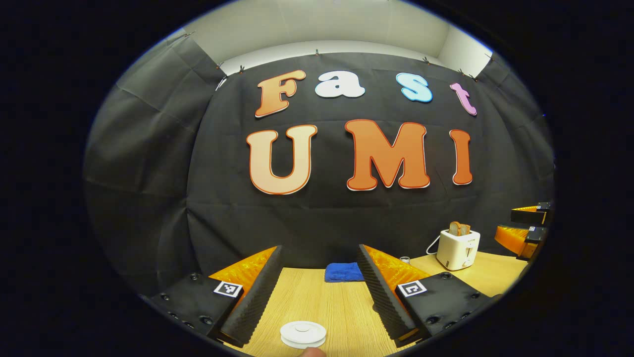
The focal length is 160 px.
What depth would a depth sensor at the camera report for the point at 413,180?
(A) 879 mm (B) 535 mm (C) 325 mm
(B) 535 mm
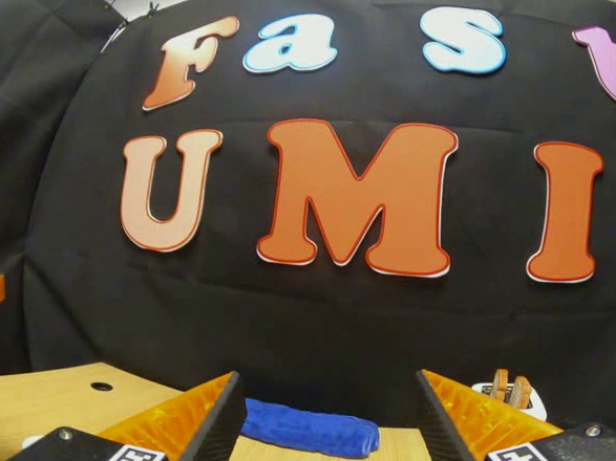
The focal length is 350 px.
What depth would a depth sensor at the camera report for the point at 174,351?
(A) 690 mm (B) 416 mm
(A) 690 mm
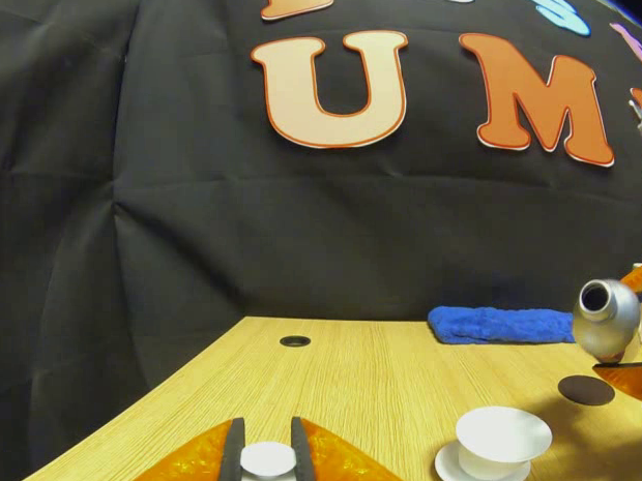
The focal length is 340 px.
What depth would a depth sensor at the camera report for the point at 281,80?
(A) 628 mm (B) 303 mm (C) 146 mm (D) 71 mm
(A) 628 mm
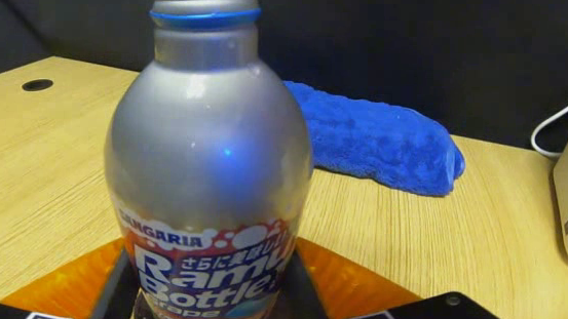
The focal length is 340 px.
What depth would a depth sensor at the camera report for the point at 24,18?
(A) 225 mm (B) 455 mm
(B) 455 mm
